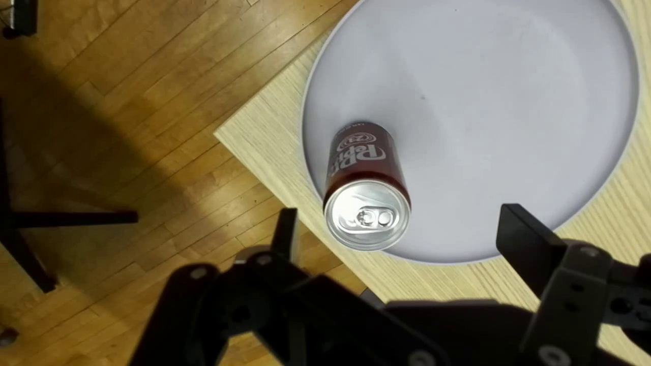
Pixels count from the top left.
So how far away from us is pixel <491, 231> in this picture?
35.4 centimeters.

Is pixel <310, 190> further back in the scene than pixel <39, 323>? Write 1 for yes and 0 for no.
0

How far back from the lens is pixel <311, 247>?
128.5 centimeters.

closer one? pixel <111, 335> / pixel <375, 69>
Pixel <375, 69>.

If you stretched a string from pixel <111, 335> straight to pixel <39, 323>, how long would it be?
29.4 centimeters.

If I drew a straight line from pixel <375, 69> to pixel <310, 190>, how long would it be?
12.5 centimeters.

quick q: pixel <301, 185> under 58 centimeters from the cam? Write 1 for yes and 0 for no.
1

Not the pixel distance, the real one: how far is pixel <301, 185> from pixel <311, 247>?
96.8 centimeters.

